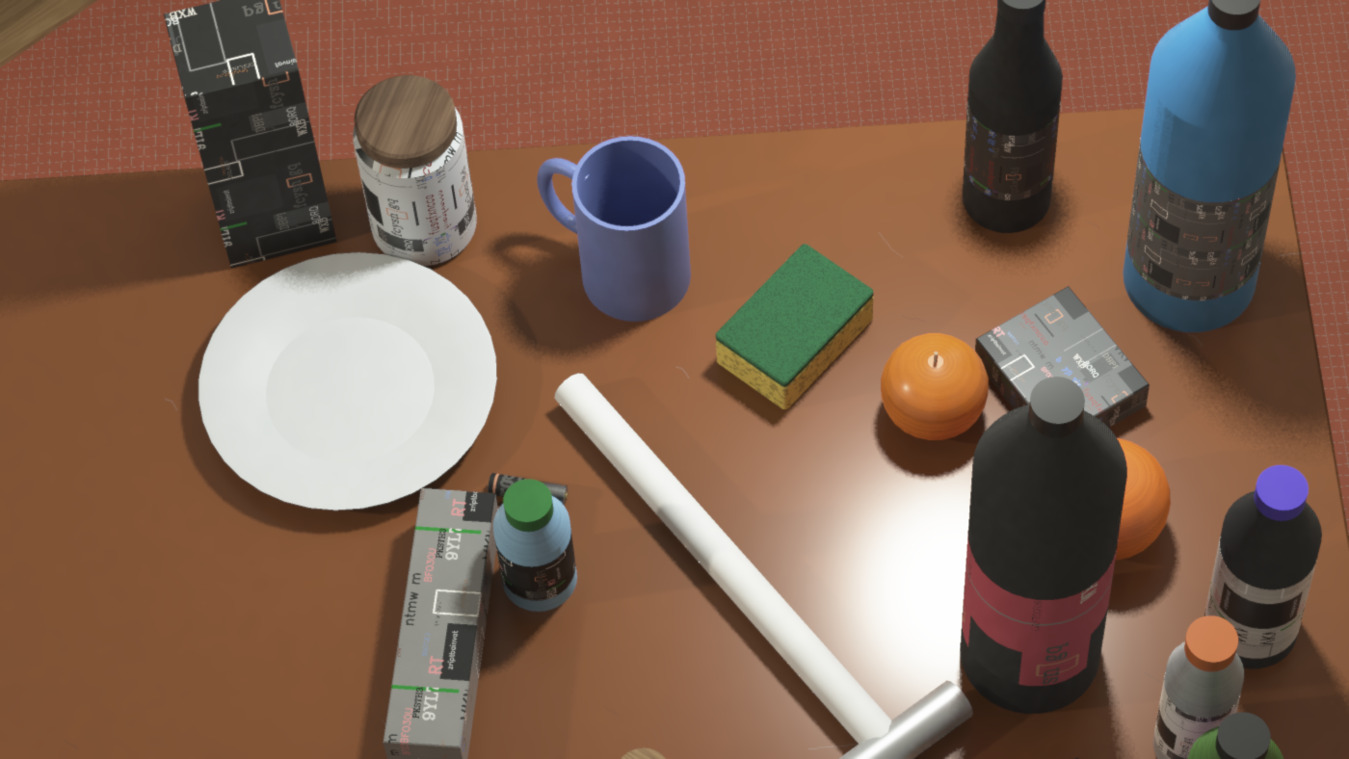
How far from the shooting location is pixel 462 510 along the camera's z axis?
2.23m

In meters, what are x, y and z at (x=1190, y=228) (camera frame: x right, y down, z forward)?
(0.324, -0.095, 2.214)

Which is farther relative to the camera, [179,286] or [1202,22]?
[179,286]

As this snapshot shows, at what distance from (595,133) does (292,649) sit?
140.5 centimetres

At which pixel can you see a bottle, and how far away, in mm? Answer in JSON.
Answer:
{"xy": [1012, 121], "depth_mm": 2251}

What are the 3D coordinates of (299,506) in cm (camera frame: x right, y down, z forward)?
(-24.3, 8.2, 227.8)

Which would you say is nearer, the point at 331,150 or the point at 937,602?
the point at 937,602

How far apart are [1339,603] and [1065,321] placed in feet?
0.84

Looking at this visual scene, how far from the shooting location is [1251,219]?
2216mm

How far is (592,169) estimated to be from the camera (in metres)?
2.29

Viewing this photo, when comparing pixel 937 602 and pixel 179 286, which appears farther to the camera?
pixel 179 286

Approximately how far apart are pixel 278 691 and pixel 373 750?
2.93 inches

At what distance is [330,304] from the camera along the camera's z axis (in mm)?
2346

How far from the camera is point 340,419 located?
7.562ft

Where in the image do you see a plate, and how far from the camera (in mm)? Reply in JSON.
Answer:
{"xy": [347, 380], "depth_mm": 2320}

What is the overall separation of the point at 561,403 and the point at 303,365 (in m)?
0.18

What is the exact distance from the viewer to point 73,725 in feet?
7.23

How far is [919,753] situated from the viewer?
2.16 meters

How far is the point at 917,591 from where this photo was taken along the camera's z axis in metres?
2.23
